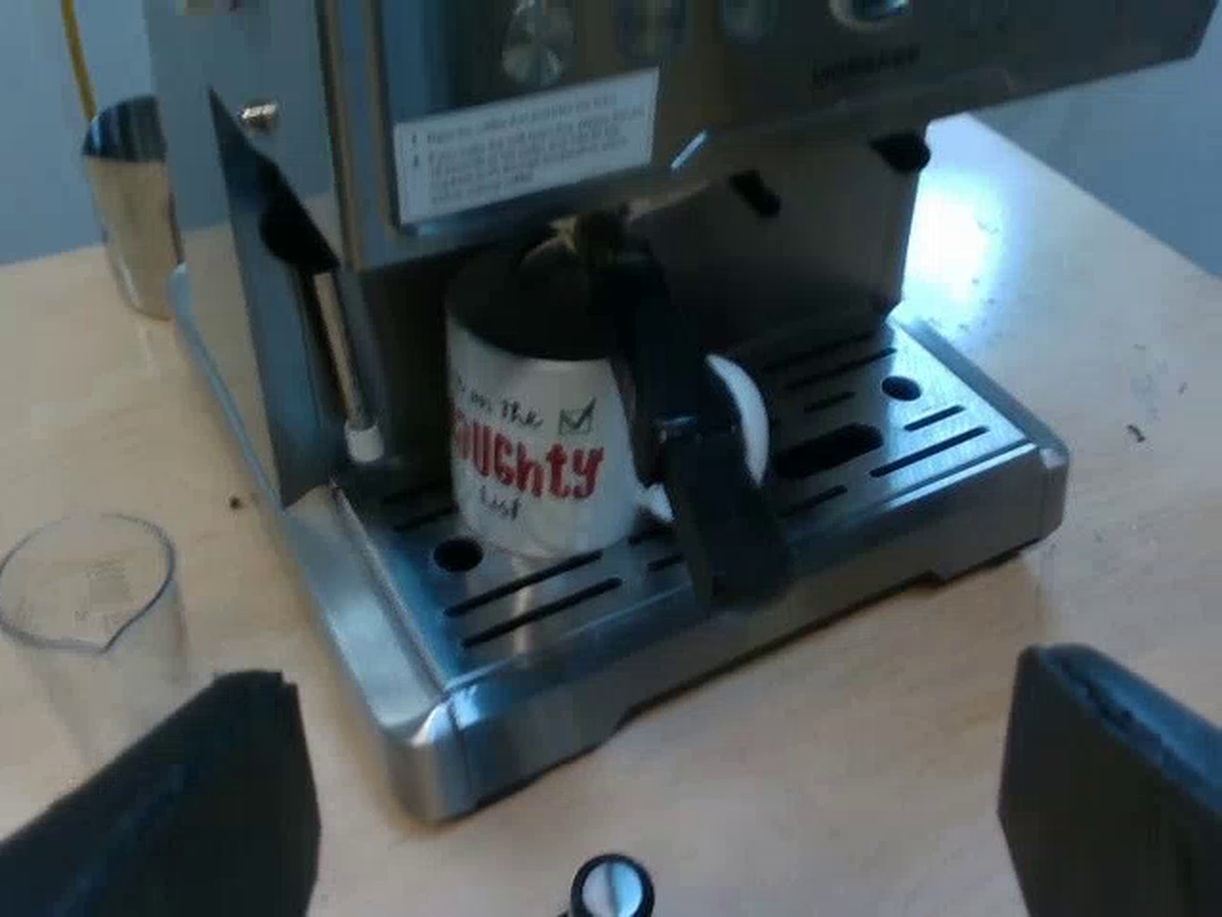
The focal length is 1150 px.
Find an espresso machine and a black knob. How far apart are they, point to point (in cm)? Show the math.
Espresso machine: at (363, 144), depth ≈ 25.5 cm
Black knob: at (613, 887), depth ≈ 33.6 cm
Difference across the image ≈ 19.8 cm
Depth difference = 33.6 - 25.5 = 8.1 cm
Straight-line distance = √(difference across the image² + depth difference²) = √(19.8² + 8.1²) = 21.4 cm
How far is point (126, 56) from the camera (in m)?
0.991
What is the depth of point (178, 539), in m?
0.507
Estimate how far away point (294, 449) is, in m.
0.445
